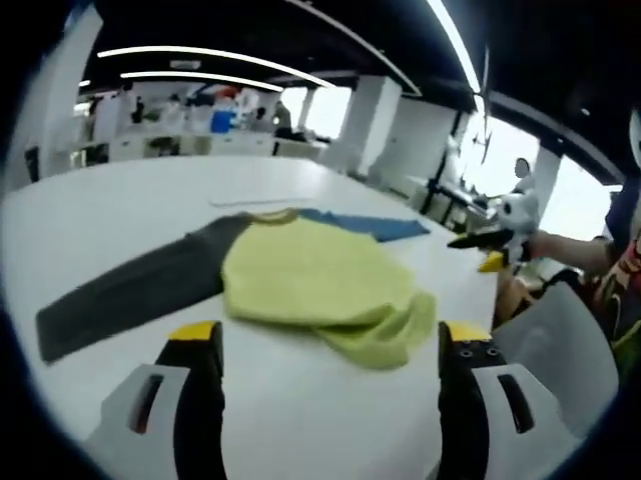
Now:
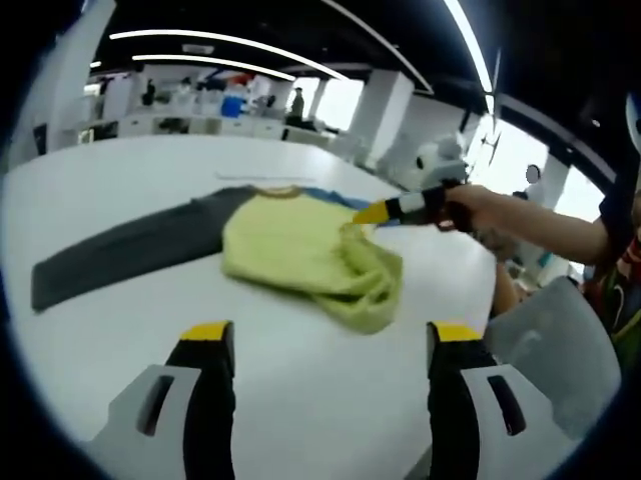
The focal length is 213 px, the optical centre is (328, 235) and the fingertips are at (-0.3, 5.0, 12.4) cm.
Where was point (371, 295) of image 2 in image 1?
[379, 329]
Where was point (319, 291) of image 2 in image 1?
[325, 324]
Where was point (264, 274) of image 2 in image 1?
[268, 312]
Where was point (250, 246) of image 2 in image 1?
[251, 282]
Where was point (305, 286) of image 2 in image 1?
[310, 320]
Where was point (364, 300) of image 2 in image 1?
[371, 333]
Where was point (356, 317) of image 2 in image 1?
[364, 352]
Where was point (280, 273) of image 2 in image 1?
[284, 309]
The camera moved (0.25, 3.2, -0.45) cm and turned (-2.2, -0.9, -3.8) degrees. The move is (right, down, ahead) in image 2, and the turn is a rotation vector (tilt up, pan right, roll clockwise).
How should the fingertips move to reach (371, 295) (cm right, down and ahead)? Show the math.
In image 1: (379, 329)
Lens distortion: too large to triangulate
Depth by eye: about 22.0 cm
Right of the camera: about 4.6 cm
Down from the camera: about 6.5 cm
From the fingertips = (right, down, depth) - fingertips = (4.6, 6.5, 22.0) - (-0.3, 5.0, 12.4) = (4.9, 1.5, 9.6) cm
Between the fingers? no
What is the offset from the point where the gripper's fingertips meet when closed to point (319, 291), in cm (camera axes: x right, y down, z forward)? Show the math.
In image 1: (325, 324)
Lens distortion: too large to triangulate
Depth by eye: about 22.5 cm
Right of the camera: about -1.0 cm
Down from the camera: about 6.1 cm
From the fingertips = (right, down, depth) - fingertips = (-1.0, 6.1, 22.5) - (-0.3, 5.0, 12.4) = (-0.7, 1.1, 10.1) cm
Between the fingers? no
